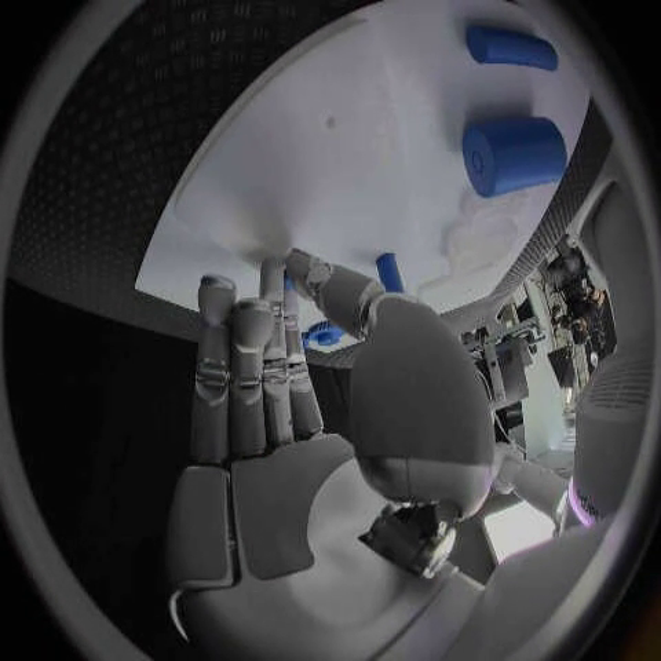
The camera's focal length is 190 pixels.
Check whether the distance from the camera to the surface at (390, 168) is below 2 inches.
Nope.
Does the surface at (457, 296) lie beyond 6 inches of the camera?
Yep.
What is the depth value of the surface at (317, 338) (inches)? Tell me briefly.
Close to 11.2 inches.
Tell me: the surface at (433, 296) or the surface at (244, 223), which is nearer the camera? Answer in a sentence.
Pretty sure it's the surface at (244, 223).
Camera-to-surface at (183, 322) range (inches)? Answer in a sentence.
The depth is 8.2 inches.
